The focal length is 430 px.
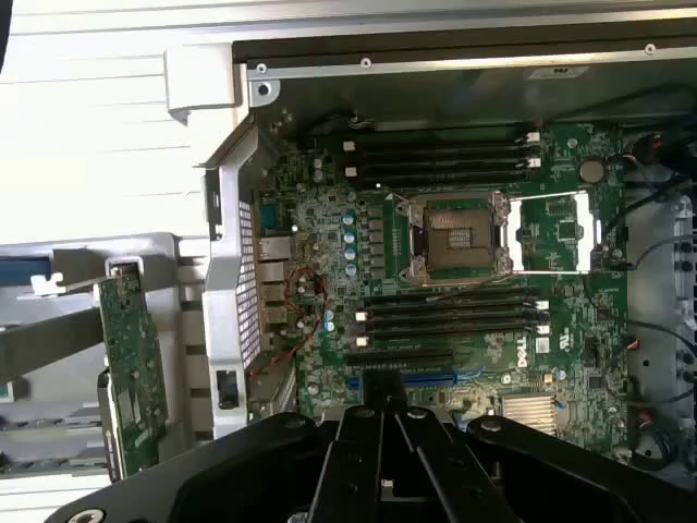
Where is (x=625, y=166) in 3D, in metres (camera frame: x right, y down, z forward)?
(0.231, -0.083, 0.352)

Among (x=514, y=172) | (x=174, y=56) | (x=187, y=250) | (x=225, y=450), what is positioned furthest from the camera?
(x=187, y=250)

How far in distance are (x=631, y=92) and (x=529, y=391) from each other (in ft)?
0.785

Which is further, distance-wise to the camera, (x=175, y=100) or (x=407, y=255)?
(x=407, y=255)

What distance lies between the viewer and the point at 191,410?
38.3 cm

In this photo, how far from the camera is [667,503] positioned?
0.076 m

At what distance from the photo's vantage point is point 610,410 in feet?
1.192

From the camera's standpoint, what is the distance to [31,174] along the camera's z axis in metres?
0.375

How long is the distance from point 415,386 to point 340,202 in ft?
0.547

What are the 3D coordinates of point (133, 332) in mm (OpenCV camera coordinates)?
(-163, 51, 324)

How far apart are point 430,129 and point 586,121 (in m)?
0.128

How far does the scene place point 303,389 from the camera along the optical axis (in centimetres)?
36.4

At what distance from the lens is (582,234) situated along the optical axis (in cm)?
31.1

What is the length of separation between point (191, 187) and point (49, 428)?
24.1 cm

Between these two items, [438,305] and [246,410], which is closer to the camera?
[246,410]

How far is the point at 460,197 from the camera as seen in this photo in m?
0.354

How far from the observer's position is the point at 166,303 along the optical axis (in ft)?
1.231
